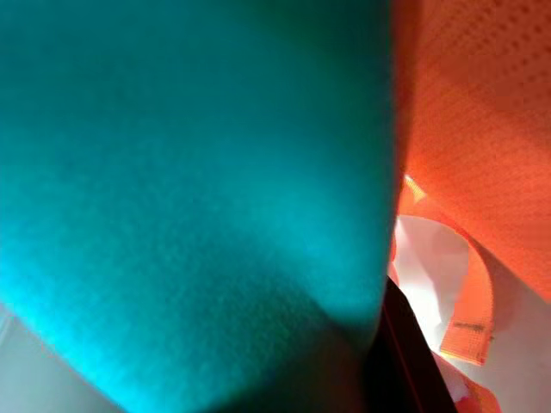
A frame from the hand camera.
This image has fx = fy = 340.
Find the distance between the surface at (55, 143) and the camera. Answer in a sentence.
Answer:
Looking through the camera, the surface at (55, 143) is about 0.048 meters away.
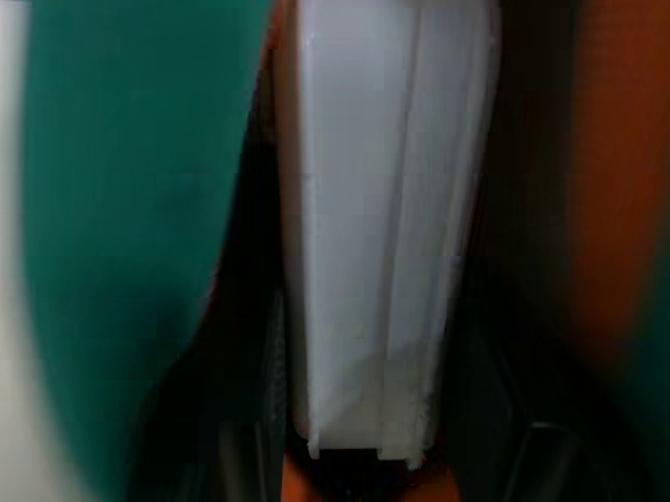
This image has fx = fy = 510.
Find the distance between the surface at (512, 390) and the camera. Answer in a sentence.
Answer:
Looking through the camera, the surface at (512, 390) is about 0.062 meters away.
